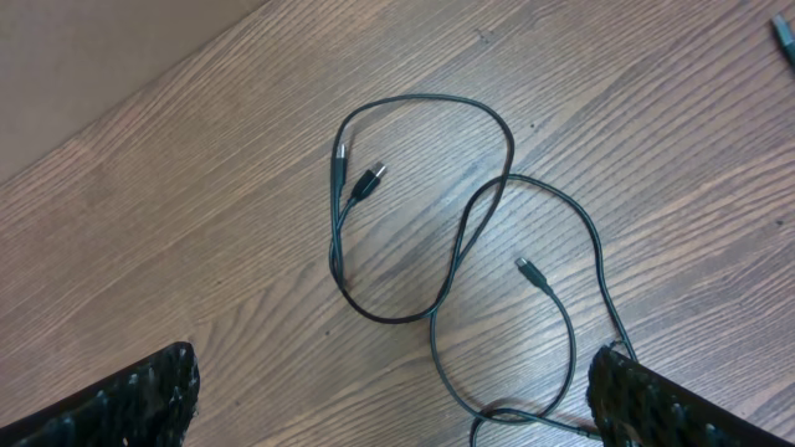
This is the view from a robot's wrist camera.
claw tip to the small plug at [368, 181] distance:
292 mm
